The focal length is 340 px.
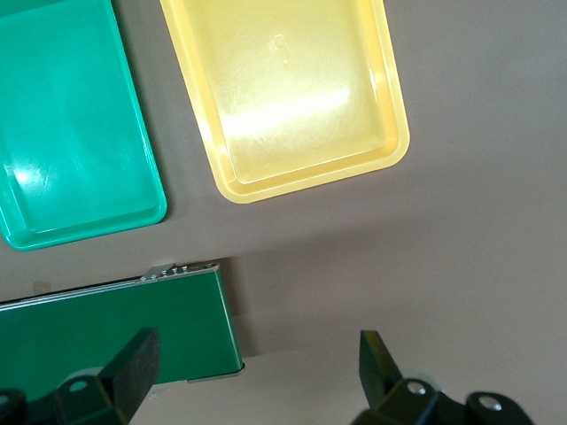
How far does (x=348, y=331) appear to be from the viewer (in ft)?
1.747

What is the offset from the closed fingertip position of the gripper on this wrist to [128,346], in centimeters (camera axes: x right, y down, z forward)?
(-5.0, -0.9, -3.3)

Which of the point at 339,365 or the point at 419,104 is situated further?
the point at 339,365

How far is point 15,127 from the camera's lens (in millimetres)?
489

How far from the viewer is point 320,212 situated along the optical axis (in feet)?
1.632

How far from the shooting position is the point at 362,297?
1.709 feet

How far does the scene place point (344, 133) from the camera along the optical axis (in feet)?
1.554

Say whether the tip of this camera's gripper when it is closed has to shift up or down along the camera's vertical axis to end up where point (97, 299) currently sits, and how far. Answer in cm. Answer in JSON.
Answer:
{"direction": "down", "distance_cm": 5.6}

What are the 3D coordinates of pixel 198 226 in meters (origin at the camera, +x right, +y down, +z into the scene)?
(-0.130, 0.018, 0.509)

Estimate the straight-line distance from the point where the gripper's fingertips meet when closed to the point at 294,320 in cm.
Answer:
38.4

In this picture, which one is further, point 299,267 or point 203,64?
point 299,267

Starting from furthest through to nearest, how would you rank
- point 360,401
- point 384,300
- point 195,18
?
point 360,401
point 384,300
point 195,18

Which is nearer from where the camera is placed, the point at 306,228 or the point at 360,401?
the point at 306,228

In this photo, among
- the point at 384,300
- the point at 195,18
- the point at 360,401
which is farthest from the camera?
the point at 360,401

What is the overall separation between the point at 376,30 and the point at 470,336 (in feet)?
1.523

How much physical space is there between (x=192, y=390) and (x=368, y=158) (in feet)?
1.528

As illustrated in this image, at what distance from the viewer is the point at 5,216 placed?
0.495m

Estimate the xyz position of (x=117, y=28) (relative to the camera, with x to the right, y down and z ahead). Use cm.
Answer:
(-21.9, -24.1, 44.1)

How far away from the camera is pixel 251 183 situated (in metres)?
0.489

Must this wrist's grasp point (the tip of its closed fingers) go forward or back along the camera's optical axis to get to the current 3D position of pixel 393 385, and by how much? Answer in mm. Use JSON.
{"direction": "back", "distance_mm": 52}

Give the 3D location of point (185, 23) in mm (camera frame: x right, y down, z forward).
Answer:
(-130, -249, 443)

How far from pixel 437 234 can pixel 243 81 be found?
13.77 inches

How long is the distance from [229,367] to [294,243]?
196mm

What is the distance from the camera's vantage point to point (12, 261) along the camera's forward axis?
53.2cm

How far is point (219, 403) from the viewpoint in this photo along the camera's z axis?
1.860 feet

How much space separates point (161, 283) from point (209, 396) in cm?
24.1

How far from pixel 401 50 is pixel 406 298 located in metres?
0.353
